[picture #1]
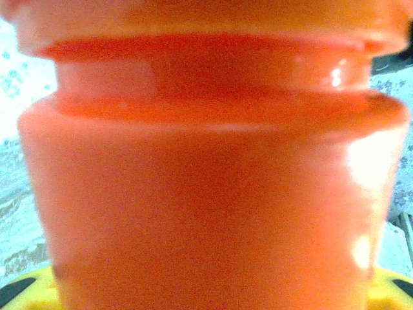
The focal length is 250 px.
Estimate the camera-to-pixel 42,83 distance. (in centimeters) Roughly 46.0 cm from the viewpoint.
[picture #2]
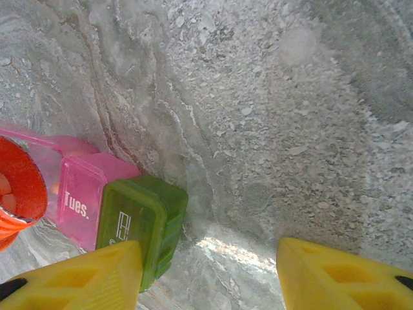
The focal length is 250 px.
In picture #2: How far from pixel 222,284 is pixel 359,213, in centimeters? Close to 6.3 cm.
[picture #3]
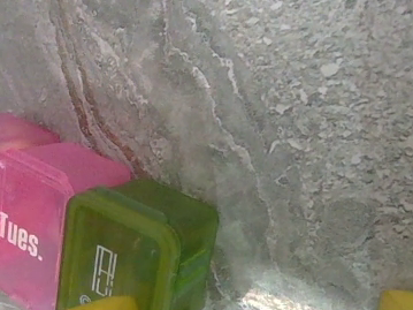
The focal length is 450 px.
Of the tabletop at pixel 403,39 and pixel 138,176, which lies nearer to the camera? The tabletop at pixel 403,39, by the look of it.
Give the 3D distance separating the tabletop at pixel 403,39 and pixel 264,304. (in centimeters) Estimated: 6.8 cm.
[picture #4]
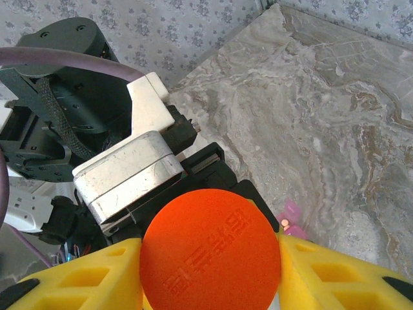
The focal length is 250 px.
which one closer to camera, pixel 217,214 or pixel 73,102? Pixel 217,214, I think.
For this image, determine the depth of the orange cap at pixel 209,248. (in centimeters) Close to 8.2 cm.
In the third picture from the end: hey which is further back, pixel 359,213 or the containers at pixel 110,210 The containers at pixel 110,210 is deeper.
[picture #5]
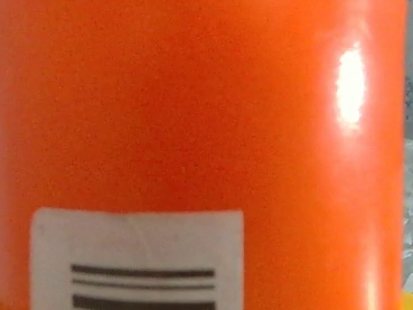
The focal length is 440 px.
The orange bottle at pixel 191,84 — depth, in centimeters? Roughly 4.2 cm.
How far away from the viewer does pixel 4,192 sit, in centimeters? Roughly 4.9 cm.
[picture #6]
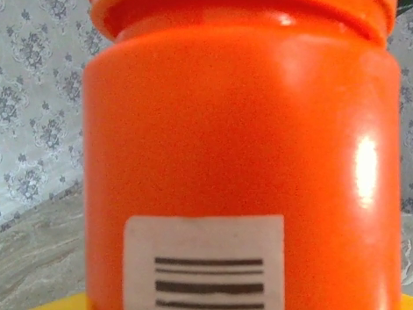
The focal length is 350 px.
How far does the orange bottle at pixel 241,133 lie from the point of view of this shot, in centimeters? About 4.3 cm.
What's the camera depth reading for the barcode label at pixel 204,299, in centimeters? 4.5 cm from the camera.
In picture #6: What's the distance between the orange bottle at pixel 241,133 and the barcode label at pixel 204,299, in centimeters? The distance is about 2.2 cm.
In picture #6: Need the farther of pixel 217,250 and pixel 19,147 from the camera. The more distant is pixel 19,147.
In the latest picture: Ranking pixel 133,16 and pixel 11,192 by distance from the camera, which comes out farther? That would be pixel 11,192.
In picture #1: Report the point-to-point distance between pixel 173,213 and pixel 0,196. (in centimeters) I'd say 42.8 cm.
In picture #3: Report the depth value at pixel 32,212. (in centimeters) Depth: 11.5 cm.
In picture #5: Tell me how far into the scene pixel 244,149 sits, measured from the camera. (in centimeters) Depth: 4.4 cm.
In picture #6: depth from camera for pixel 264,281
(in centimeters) 4.4 cm from the camera.
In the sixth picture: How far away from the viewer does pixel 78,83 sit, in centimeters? 60.8 cm.
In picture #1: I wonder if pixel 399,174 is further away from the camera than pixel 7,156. yes
